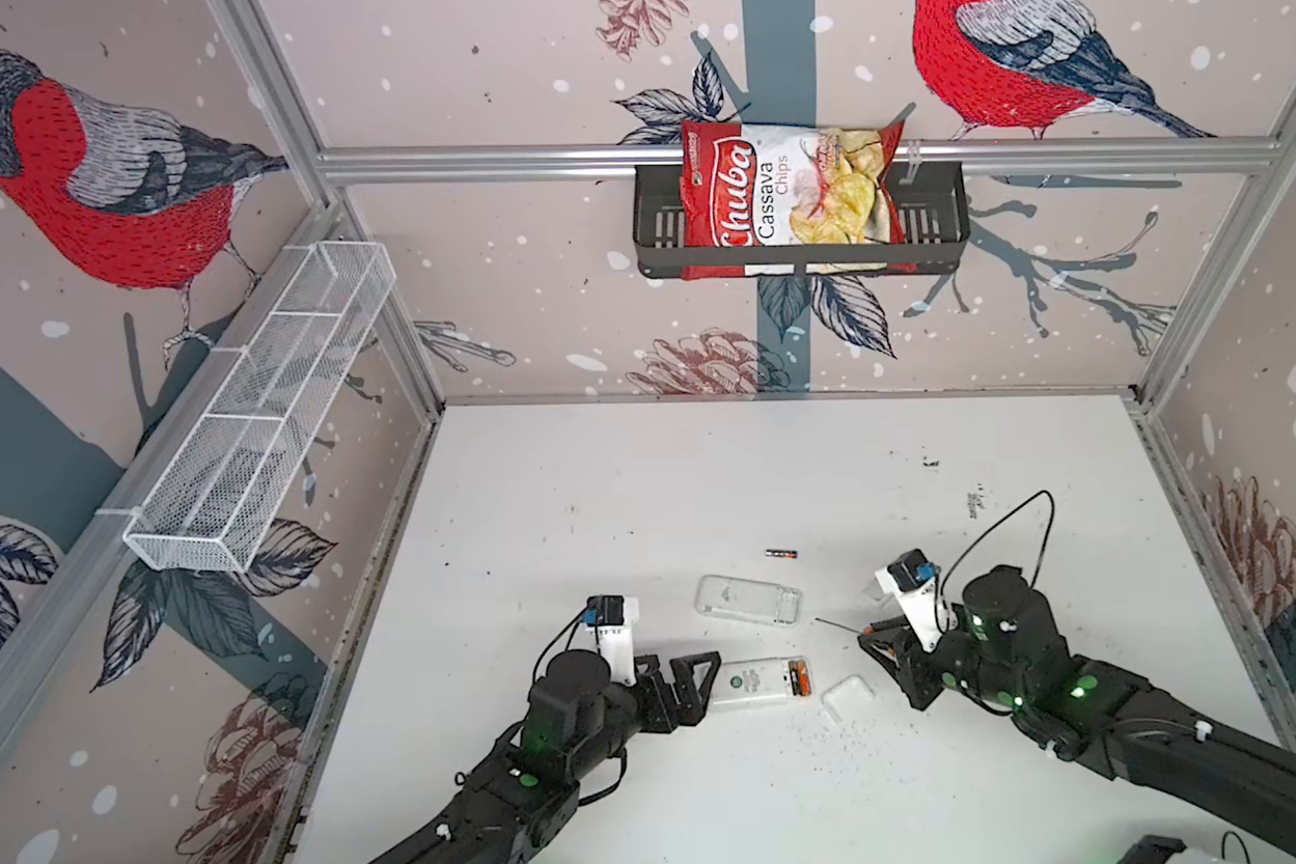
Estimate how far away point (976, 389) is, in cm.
128.8
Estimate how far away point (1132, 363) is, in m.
1.230
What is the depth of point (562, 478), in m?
1.146
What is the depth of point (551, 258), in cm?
109.0
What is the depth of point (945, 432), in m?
1.194
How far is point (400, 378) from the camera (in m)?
1.200
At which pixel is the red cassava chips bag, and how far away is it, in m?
(743, 186), 0.883 m
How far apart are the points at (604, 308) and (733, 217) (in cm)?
33.1
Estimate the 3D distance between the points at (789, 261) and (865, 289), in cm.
26.5
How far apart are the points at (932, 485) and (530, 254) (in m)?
0.676
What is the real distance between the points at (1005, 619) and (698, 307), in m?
0.706
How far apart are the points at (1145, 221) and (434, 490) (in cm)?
109.4
